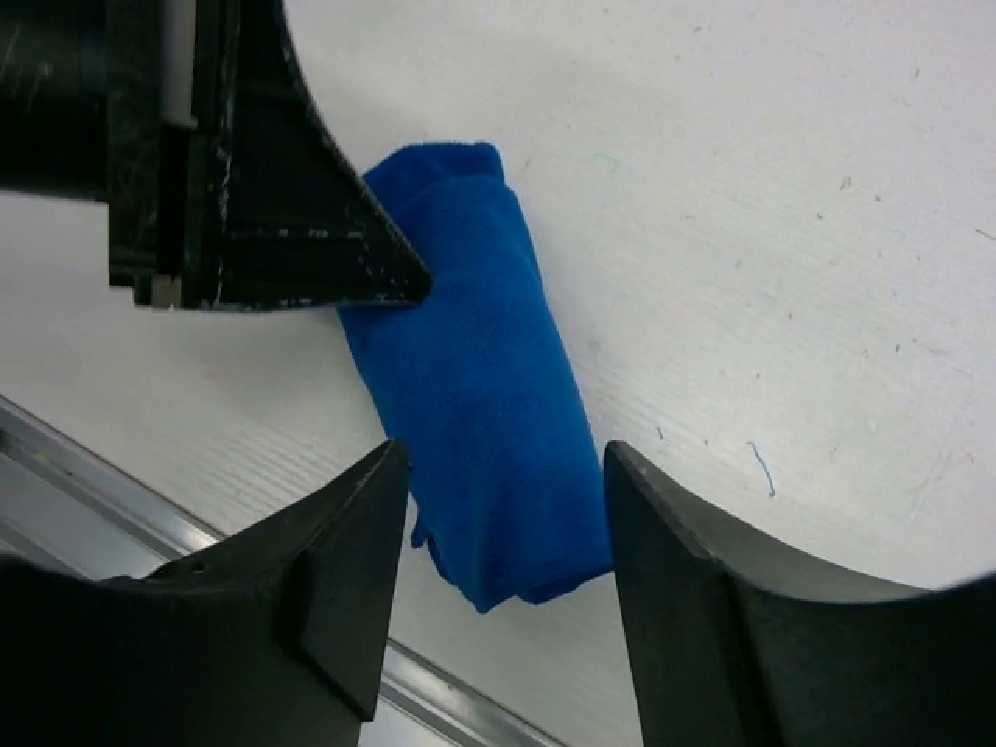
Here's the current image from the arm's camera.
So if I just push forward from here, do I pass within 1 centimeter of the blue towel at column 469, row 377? nope
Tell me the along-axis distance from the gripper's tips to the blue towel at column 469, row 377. approx. 5.1 centimeters
